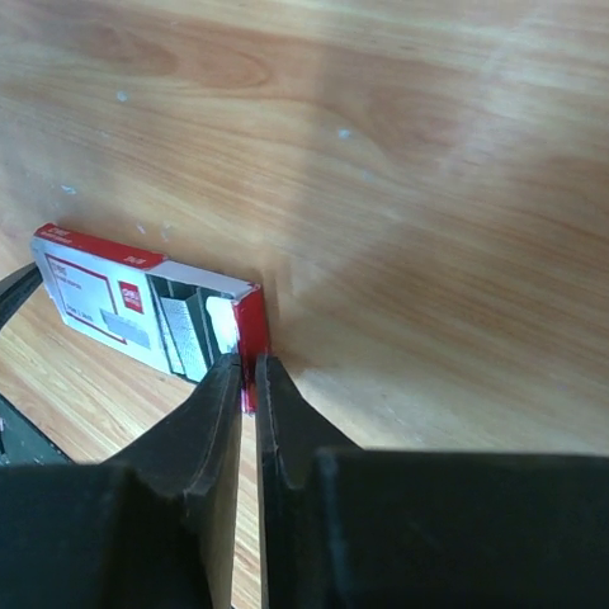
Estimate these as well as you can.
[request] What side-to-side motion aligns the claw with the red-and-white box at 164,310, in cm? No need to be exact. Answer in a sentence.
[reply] Laterally, the red-and-white box at 164,310 lies away from the gripper tips by 2cm to the left.
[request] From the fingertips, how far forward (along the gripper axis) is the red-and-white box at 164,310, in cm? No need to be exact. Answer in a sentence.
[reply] The axial distance from the jaws to the red-and-white box at 164,310 is 2cm.
